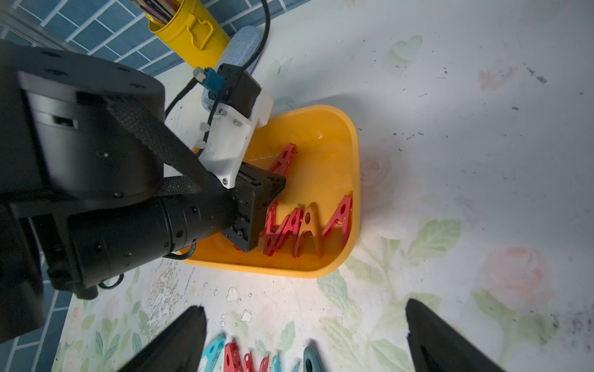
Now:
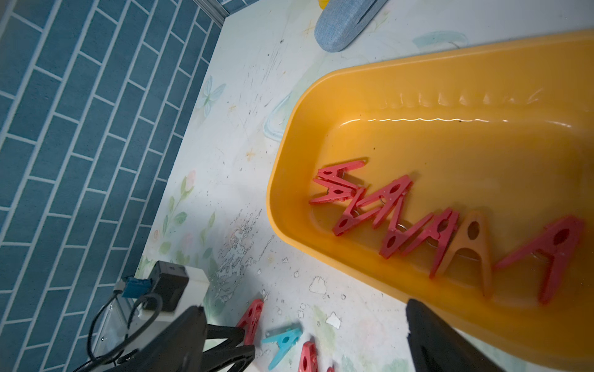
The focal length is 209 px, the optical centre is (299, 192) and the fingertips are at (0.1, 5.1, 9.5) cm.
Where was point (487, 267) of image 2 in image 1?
[316, 238]
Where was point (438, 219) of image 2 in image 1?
[291, 217]
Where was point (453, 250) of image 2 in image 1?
[300, 234]
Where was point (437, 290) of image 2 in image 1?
[299, 261]
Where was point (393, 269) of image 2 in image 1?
[275, 259]
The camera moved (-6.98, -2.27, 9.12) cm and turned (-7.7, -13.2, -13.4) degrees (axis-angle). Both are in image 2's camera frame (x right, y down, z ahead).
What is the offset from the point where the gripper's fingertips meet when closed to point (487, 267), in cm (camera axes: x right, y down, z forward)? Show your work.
Match in image 1: (316, 238)
Lens distortion: small
With the camera's turn undone = (316, 238) rotated by (7.7, 13.2, 13.4) degrees = (357, 219)
Shift in x = 357 - 487 = -130 px
Pixels from centre = 357 - 299 = 58 px
Depth = (focal length * move right - pixels from centre * move ahead) / shift = (209 * (-6.98) - 58 * 9.12) / (-130) = (-1458.82 - 528.96) / (-130) = -1987.78 / (-130) = 15.3 cm
Right of the camera: about 13.8 cm
Down from the camera: about 5.1 cm
From the fingertips = (right, down, depth) - fingertips = (13.8, 5.1, 15.3) - (0.1, 5.1, 9.5) = (13.7, 0.0, 5.8) cm
Would closing now pinch that exact spot? no
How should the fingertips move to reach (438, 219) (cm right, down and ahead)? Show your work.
Match in image 1: (291, 217)
Lens distortion: small
With the camera's turn undone = (291, 217) rotated by (7.7, 13.2, 13.4) degrees = (337, 192)
Shift in x = 337 - 438 = -101 px
Pixels from centre = 337 - 299 = 38 px
Depth = (focal length * move right - pixels from centre * move ahead) / shift = (209 * (-6.98) - 38 * 9.12) / (-101) = (-1458.82 - 346.56) / (-101) = -1805.38 / (-101) = 17.9 cm
Right of the camera = (x - centre x) * depth / focal length = (438 - 299) * 17.9 / 209 = 11.9 cm
Down from the camera = (y - centre y) * depth / focal length = (219 - 192) * 17.9 / 209 = 2.3 cm
From the fingertips = (right, down, depth) - fingertips = (11.9, 2.3, 17.9) - (0.1, 5.1, 9.5) = (11.8, -2.8, 8.4) cm
Would closing now pinch that exact spot? no
